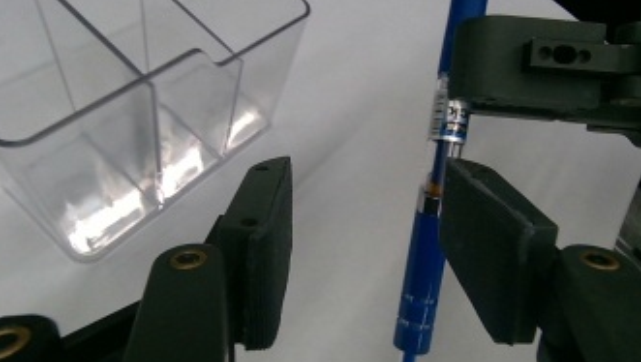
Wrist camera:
the pen @ x=425, y=246 camera distance (millimeters)	130
nearer to lens (the spot at pixel x=268, y=328 / the spot at pixel x=475, y=0)	spot at pixel x=268, y=328
